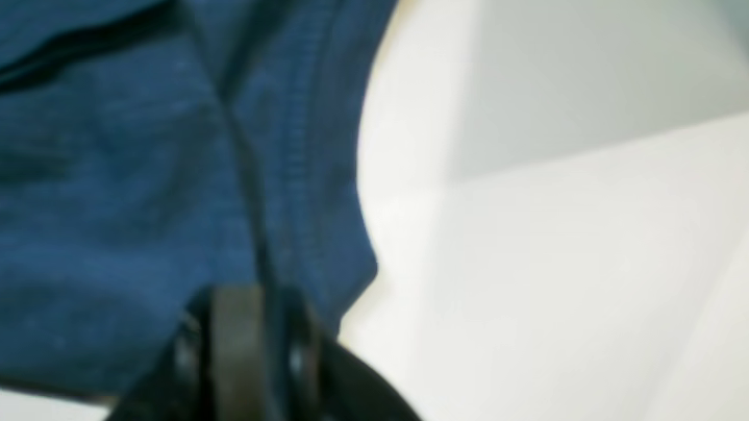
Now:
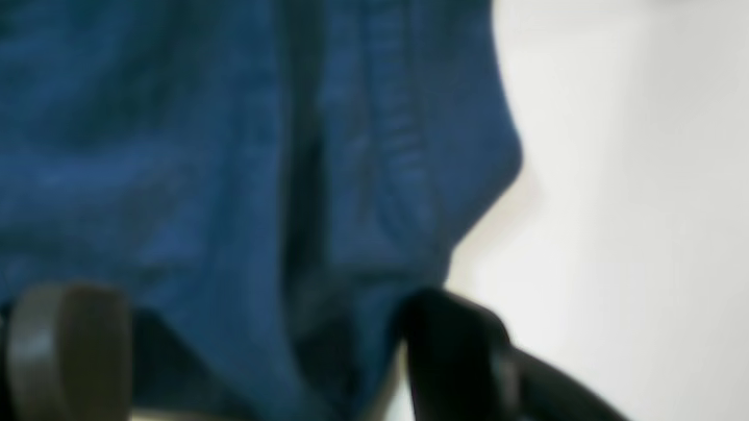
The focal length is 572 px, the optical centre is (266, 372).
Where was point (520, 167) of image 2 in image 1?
[377, 272]
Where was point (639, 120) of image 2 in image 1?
[446, 242]
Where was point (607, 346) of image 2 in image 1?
[435, 376]
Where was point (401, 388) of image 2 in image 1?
hidden
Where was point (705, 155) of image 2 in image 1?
[484, 264]
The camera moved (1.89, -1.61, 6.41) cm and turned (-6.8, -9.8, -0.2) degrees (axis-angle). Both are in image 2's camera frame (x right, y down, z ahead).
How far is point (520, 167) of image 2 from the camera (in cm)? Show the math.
Same point in image 1: (377, 272)
Lens distortion: small
Corrected for the turn = (377, 272) rotated by (6.8, 9.8, 0.2) degrees = (489, 194)
Parallax in x = 489 − 520 = -31 px
Pixels from centre = 489 − 266 = 223 px
Depth = (focal length × move right − pixels from centre × move ahead) / parallax = (572 × 1.89 − 223 × 6.41) / (-31) = (1081.08 − 1429.43) / (-31) = -348.35 / (-31) = 11.2 cm
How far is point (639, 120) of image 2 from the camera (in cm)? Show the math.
Same point in image 1: (446, 242)
Lens distortion: small
Corrected for the turn = (446, 242) rotated by (6.8, 9.8, 0.2) degrees = (571, 156)
Parallax in x = 571 − 639 = -68 px
Pixels from centre = 571 − 266 = 305 px
Depth = (focal length × move right − pixels from centre × move ahead) / parallax = (572 × 1.89 − 305 × 6.41) / (-68) = (1081.08 − 1955.05) / (-68) = -873.97 / (-68) = 12.9 cm
